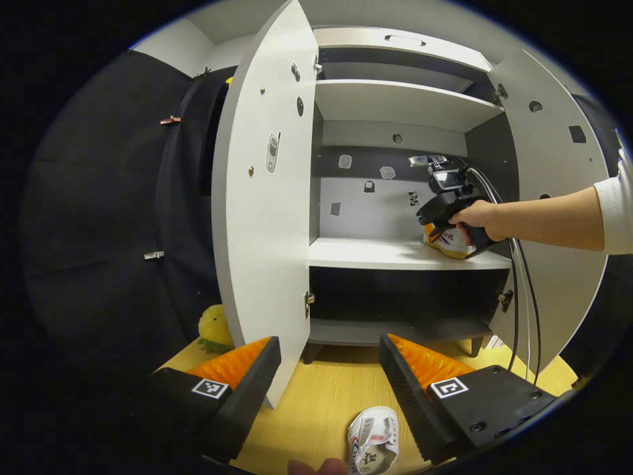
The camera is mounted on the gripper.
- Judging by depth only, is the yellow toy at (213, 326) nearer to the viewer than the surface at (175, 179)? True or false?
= true
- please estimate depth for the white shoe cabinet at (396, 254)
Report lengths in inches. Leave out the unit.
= 17.5
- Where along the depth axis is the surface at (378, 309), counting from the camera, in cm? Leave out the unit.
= 55.4
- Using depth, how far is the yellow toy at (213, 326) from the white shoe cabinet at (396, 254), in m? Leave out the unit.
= 0.540
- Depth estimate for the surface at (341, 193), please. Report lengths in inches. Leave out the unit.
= 25.1
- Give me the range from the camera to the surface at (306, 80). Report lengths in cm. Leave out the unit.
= 28.0
